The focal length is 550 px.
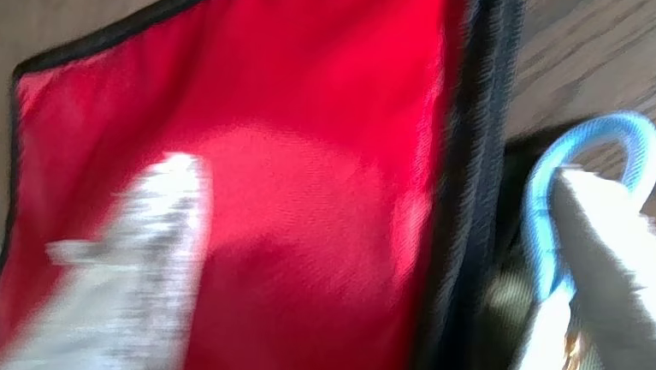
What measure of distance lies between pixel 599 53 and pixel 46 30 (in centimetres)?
27.3

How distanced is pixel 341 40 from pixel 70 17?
16.7 cm

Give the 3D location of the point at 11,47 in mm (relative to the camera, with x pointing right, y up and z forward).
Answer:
(-188, 81, 333)

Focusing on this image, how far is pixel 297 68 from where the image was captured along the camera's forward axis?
0.659 ft

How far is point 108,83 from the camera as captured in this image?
0.28m

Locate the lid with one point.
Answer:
(293, 163)

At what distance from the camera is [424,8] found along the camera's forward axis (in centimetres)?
17.5

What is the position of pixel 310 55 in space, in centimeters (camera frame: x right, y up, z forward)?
(-0.6, 4.5, 19.8)

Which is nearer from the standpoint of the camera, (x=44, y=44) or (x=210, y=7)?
(x=210, y=7)

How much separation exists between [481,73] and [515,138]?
41mm

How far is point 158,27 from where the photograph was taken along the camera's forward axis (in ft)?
0.82

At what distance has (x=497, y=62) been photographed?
16.0 centimetres

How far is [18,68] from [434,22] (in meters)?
0.27

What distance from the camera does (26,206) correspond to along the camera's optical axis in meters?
0.31

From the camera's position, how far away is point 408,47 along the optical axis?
0.582 ft

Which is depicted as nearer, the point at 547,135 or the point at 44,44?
the point at 547,135

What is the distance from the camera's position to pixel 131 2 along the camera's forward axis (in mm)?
253
